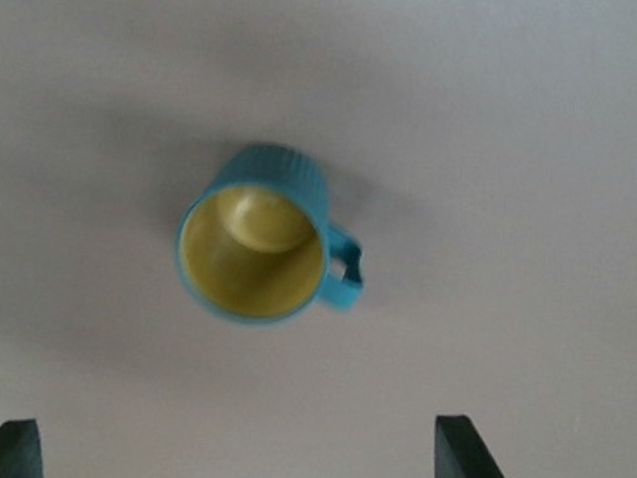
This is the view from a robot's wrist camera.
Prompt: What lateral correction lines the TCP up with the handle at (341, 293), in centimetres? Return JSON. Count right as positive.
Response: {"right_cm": 4.6}

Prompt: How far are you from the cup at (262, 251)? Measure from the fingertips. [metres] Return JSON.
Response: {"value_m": 0.291}

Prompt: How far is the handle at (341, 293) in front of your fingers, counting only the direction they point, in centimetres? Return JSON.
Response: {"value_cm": 21.3}

